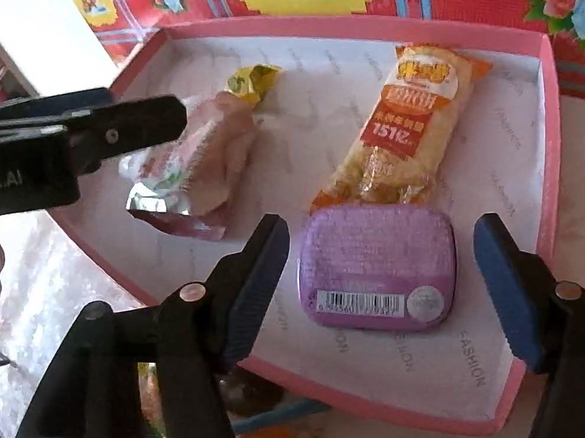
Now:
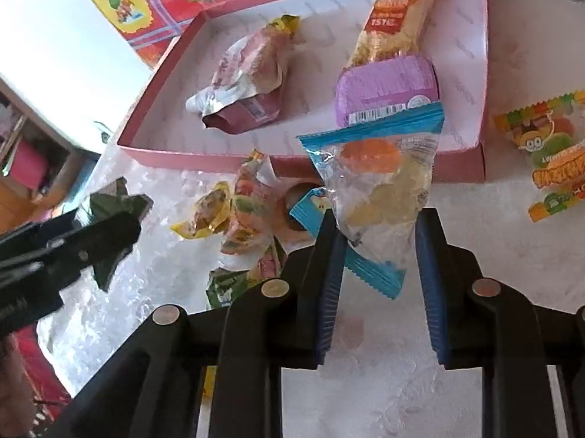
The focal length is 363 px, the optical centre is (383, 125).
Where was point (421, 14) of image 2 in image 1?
[449, 127]
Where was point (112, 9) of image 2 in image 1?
out of view
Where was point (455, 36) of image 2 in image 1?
[492, 166]
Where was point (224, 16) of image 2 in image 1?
[188, 39]
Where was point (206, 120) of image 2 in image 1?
[132, 212]
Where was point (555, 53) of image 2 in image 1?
out of view
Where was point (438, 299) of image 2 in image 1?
on the gripper
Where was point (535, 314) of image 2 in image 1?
on the gripper
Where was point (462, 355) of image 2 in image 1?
on the gripper
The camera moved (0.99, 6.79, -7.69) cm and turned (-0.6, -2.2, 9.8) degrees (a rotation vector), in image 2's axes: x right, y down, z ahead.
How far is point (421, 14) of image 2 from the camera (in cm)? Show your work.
Same point in image 1: (449, 127)
Lens distortion: small
Corrected for the turn = (449, 127) rotated by (0.6, 2.2, -9.8) degrees = (462, 111)
Shift in y = 111 - 14 = 97 px
Pixels from centre = 111 - 125 = -14 px
Depth = (focal length * move down - pixels from centre * move ahead) / shift = (363 * 6.79 - (-14) * (-7.69)) / 97 = (2464.77 - 107.66) / 97 = 2357.11 / 97 = 24.3 cm
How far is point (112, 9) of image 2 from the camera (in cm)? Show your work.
Same point in image 1: out of view, so can't triangulate
Estimated depth ≈ 37.9 cm
